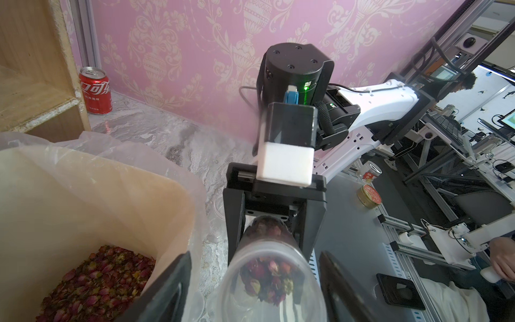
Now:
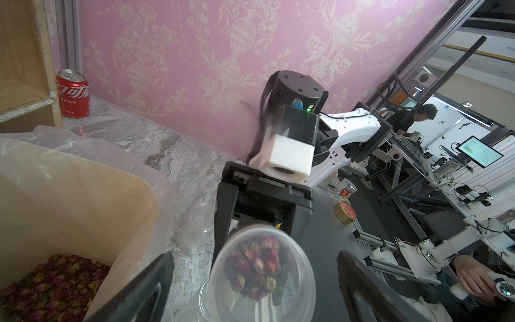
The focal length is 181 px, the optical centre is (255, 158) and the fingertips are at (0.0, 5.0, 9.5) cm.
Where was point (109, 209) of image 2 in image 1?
[143, 208]
